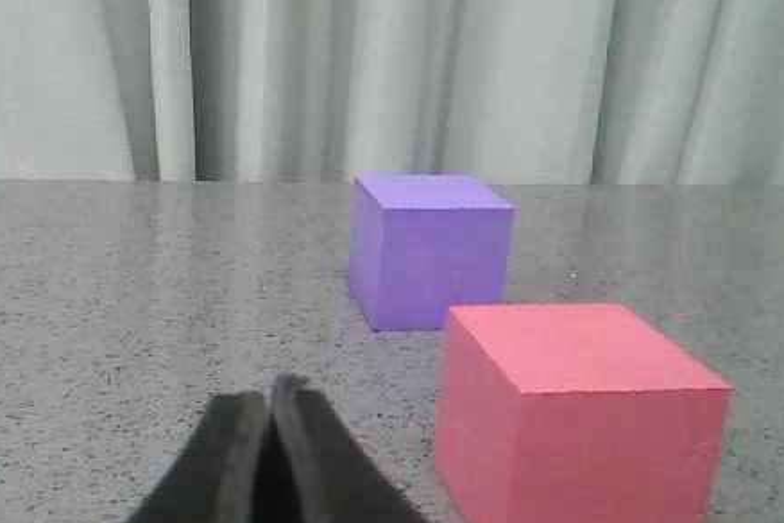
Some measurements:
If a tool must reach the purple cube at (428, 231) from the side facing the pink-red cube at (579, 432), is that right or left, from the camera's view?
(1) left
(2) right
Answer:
2
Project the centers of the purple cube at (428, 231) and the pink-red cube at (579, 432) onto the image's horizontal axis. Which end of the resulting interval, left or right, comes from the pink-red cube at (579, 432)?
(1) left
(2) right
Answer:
2
